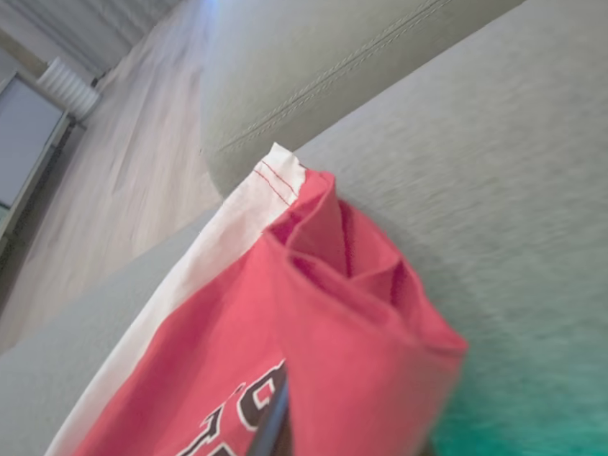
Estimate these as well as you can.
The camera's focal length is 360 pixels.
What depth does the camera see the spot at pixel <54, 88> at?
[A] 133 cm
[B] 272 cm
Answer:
B
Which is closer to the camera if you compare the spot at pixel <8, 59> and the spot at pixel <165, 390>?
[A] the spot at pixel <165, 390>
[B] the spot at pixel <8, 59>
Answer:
A
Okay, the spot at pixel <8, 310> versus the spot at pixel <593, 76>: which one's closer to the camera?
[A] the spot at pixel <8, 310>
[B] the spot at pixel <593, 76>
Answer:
B
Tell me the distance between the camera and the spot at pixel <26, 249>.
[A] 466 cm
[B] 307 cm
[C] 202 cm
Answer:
C
